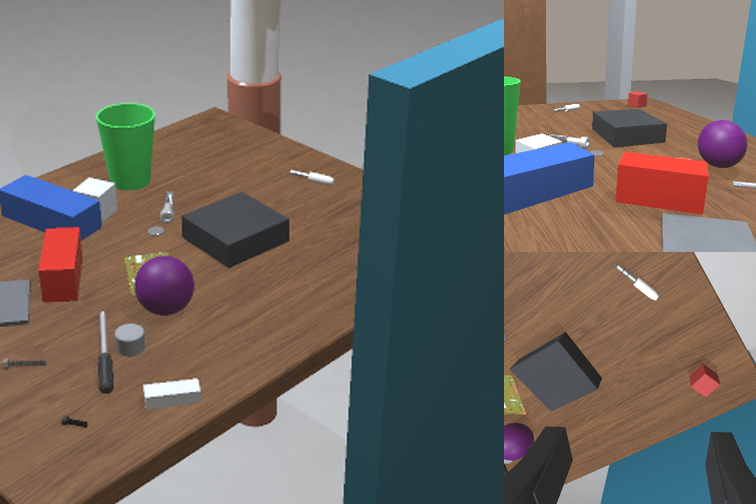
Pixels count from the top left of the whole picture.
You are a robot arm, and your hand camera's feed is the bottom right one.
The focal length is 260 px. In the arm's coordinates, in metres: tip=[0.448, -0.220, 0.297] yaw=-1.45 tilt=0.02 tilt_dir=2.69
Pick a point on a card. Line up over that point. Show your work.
Card: at (504, 394)
Going straight down, the gripper lands at: (656, 299)
Gap right in the picture ≈ -0.266 m
Gap up in the picture ≈ -0.173 m
Picture right, in the arm's axes = (cos(yaw), sin(yaw)) = (cos(-1.45), sin(-1.45)) = (0.121, -0.993)
Picture up, in the arm's axes = (-sin(yaw), cos(yaw)) = (0.993, 0.121)
Move = gap right * picture right + gap up * picture up = -0.266 * (0.121, -0.993) + (-0.173) * (0.993, 0.121) = (-0.204, 0.243) m
New position = tip + move = (0.448, -0.220) + (-0.204, 0.243) = (0.244, 0.023) m
Distance to move = sqrt((-0.204)^2 + 0.243^2) = 0.317 m
Lined up before the move (within 0.02 m)? 0.317 >= 0.02, so no
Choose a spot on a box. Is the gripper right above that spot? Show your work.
Box: at (557, 373)
Going straight down, the gripper lands at: (656, 299)
Gap right in the picture ≈ -0.146 m
Gap up in the picture ≈ -0.106 m
Picture right, in the arm's axes = (cos(yaw), sin(yaw)) = (cos(-1.45), sin(-1.45)) = (0.121, -0.993)
Picture up, in the arm's axes = (-sin(yaw), cos(yaw)) = (0.993, 0.121)
Move = gap right * picture right + gap up * picture up = -0.146 * (0.121, -0.993) + (-0.106) * (0.993, 0.121) = (-0.123, 0.132) m
New position = tip + move = (0.448, -0.220) + (-0.123, 0.132) = (0.325, -0.088) m
Distance to move = sqrt((-0.123)^2 + 0.132^2) = 0.180 m
Lined up (within 0.02 m)? 0.180 >= 0.02, so no
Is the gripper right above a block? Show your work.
Block: at (704, 381)
Going straight down, the gripper lands at: (656, 299)
Gap right in the picture ≈ 0.075 m
Gap up in the picture ≈ -0.114 m
Picture right, in the arm's axes = (cos(yaw), sin(yaw)) = (cos(-1.45), sin(-1.45)) = (0.121, -0.993)
Picture up, in the arm's axes = (-sin(yaw), cos(yaw)) = (0.993, 0.121)
Move = gap right * picture right + gap up * picture up = 0.075 * (0.121, -0.993) + (-0.114) * (0.993, 0.121) = (-0.104, -0.088) m
New position = tip + move = (0.448, -0.220) + (-0.104, -0.088) = (0.344, -0.308) m
Distance to move = sqrt((-0.104)^2 + (-0.088)^2) = 0.136 m
Lined up (within 0.02 m)? 0.136 >= 0.02, so no
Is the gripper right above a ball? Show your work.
Ball: at (513, 441)
Going straight down, the gripper lands at: (656, 299)
Gap right in the picture ≈ -0.241 m
Gap up in the picture ≈ -0.234 m
Picture right, in the arm's axes = (cos(yaw), sin(yaw)) = (cos(-1.45), sin(-1.45)) = (0.121, -0.993)
Picture up, in the arm's axes = (-sin(yaw), cos(yaw)) = (0.993, 0.121)
Move = gap right * picture right + gap up * picture up = -0.241 * (0.121, -0.993) + (-0.234) * (0.993, 0.121) = (-0.262, 0.211) m
New position = tip + move = (0.448, -0.220) + (-0.262, 0.211) = (0.186, -0.009) m
Distance to move = sqrt((-0.262)^2 + 0.211^2) = 0.336 m
Lined up (within 0.02 m)? 0.336 >= 0.02, so no
